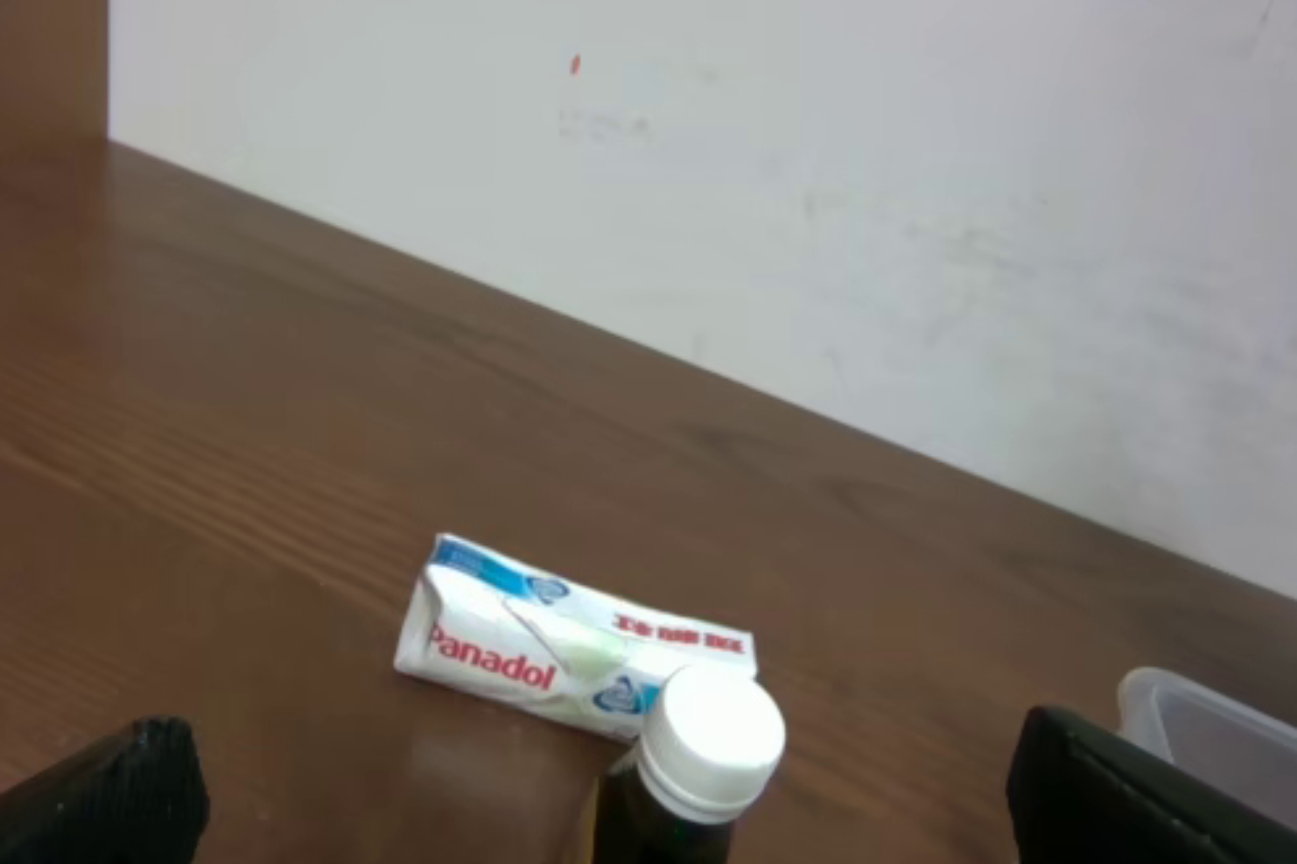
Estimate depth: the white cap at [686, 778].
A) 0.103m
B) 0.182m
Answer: B
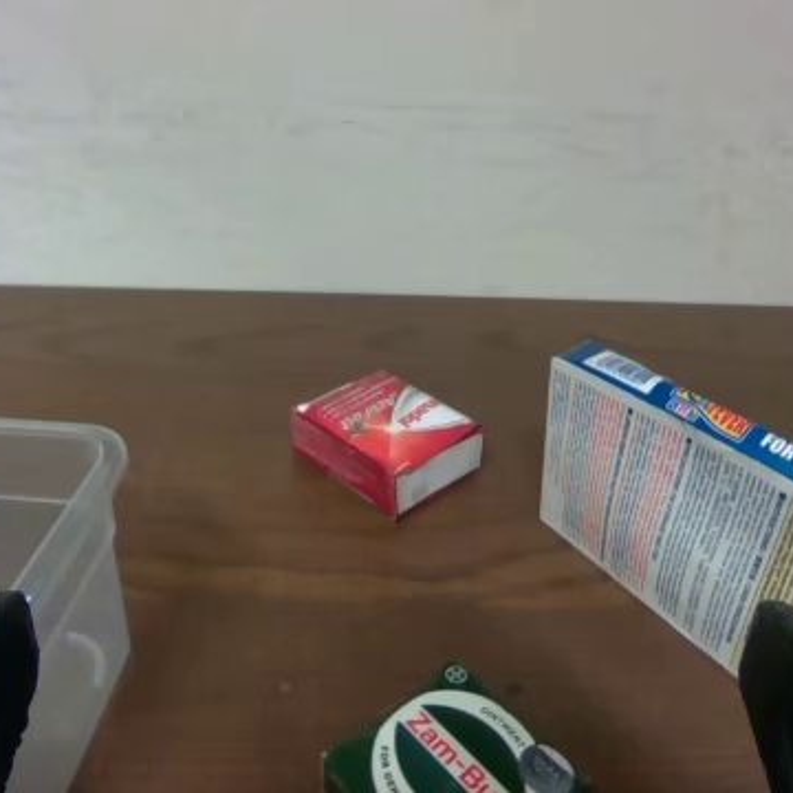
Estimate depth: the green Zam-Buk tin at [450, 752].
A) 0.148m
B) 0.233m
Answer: B
